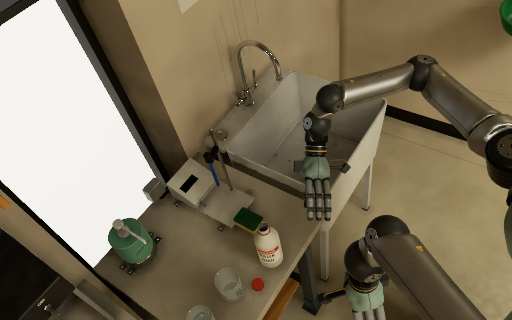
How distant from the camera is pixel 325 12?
232.0cm

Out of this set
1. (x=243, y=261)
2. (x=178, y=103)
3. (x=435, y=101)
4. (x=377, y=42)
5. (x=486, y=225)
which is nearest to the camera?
(x=435, y=101)

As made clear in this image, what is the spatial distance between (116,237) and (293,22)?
1334 mm

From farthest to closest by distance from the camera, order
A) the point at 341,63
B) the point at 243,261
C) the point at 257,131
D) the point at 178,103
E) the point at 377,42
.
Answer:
the point at 341,63, the point at 377,42, the point at 257,131, the point at 178,103, the point at 243,261

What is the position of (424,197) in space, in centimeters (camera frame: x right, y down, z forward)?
(98.2, 21.9, 241.3)

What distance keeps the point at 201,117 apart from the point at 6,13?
774 mm

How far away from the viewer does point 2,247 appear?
91.0 centimetres

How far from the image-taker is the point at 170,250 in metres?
1.50

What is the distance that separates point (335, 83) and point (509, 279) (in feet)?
5.40

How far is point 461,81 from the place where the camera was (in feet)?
7.67

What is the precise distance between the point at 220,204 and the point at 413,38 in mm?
1519

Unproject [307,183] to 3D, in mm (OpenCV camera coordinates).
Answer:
(135, 62, 1084)

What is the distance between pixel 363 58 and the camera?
103.14 inches

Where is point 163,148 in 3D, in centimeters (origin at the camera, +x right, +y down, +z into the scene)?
(-40.7, -5.1, 182.0)

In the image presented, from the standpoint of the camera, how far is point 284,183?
1.63 metres

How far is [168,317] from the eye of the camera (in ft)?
4.40

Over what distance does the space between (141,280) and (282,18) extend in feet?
4.33

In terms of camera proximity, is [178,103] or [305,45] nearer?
[178,103]

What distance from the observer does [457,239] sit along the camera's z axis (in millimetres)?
2223

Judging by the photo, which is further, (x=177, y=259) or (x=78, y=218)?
(x=78, y=218)

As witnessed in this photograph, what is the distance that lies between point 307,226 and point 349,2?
59.37 inches

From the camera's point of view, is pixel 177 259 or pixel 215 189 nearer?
pixel 177 259

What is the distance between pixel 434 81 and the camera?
1062mm
